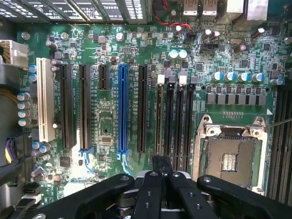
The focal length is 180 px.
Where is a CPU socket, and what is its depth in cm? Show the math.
Pixel: (228, 154)
Opposite edges: (194, 151), (265, 156)
Size in pixels = √((265 - 194)² + (156 - 151)²) = 71 px
Physical size ≈ 7.7 cm
Distance from the camera = focal length × physical size / size in pixels = 180 × 7.7 / 71 = 19.5 cm
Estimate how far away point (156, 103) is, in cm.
18.9
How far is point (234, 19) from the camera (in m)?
0.166
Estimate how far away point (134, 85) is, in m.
0.188
